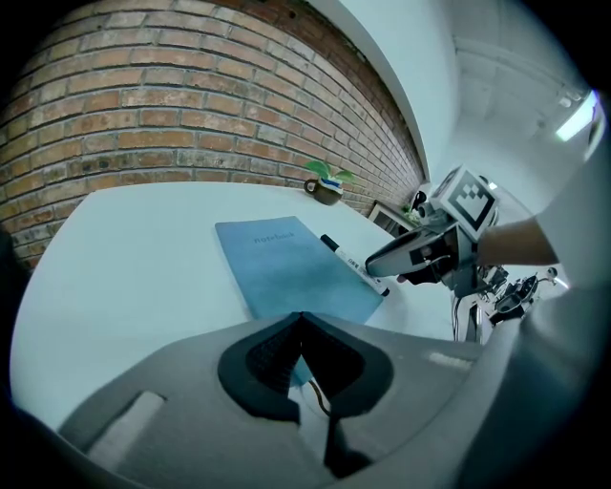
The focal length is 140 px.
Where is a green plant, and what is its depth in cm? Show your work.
Position in the image: (321, 168)
Endpoints: (305, 163), (353, 181)
Apparent size = √((353 - 305)² + (181 - 163)²) = 51 px
Real size ≈ 14.1 cm
Distance = focal length · real size / apparent size = 140 · 14.1 / 51 = 38.7 cm
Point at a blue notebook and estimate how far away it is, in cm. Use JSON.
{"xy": [284, 270], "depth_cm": 17.2}
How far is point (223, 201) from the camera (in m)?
0.270
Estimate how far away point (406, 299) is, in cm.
21.0
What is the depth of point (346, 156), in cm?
72.1
